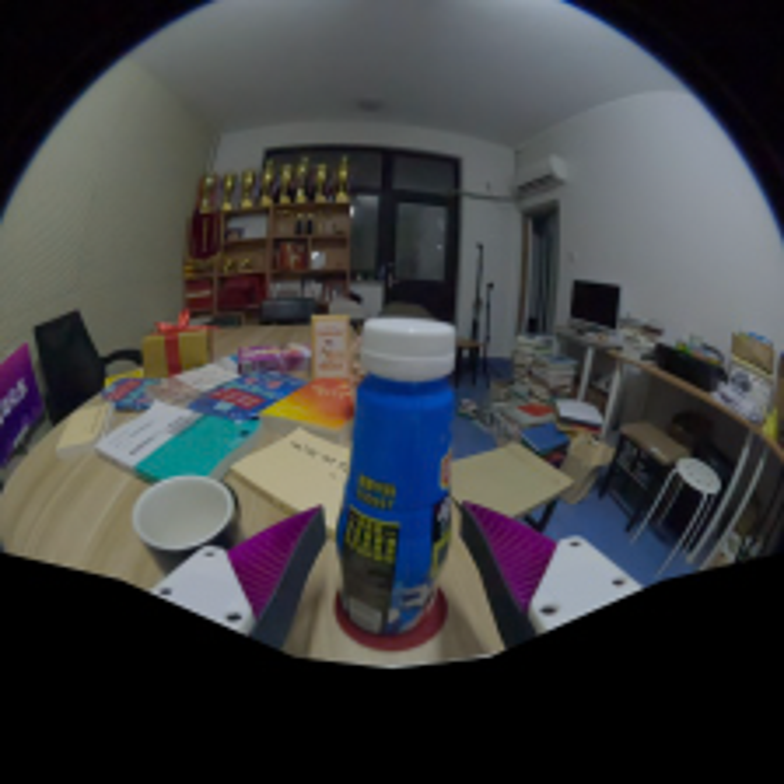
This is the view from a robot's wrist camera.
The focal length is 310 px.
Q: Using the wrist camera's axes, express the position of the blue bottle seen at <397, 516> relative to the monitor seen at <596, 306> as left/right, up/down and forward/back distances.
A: Left: 164.9 cm, then down: 73.7 cm, then back: 189.3 cm
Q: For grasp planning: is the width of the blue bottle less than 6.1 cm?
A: Yes
